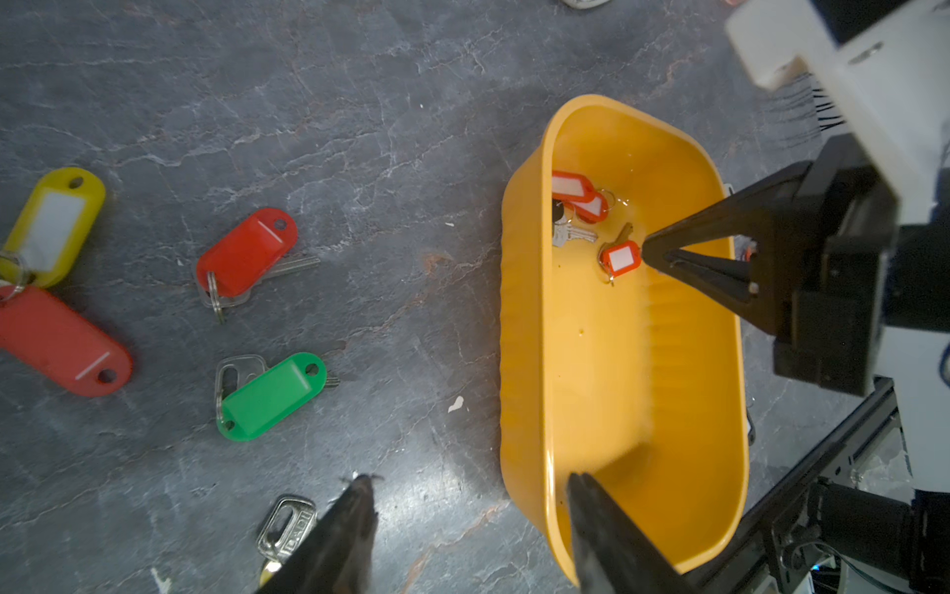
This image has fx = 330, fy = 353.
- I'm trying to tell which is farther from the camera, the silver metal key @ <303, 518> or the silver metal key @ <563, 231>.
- the silver metal key @ <563, 231>
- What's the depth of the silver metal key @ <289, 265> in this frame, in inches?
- 6.7 inches
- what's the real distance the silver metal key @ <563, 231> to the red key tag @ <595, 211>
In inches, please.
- 1.3 inches
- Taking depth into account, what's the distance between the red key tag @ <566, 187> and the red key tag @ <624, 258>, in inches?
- 2.8 inches
